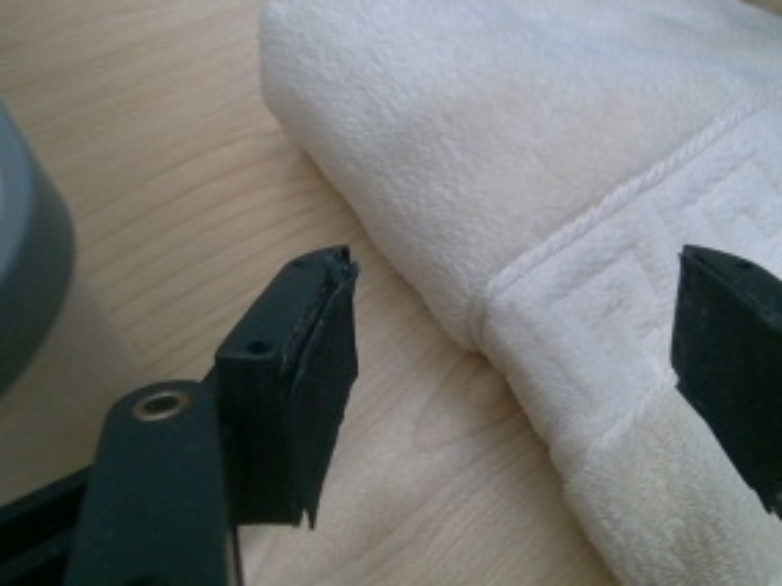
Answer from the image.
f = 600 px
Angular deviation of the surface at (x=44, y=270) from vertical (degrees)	5
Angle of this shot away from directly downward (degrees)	30
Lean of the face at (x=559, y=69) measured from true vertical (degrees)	85
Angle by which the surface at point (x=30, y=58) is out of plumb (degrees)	90
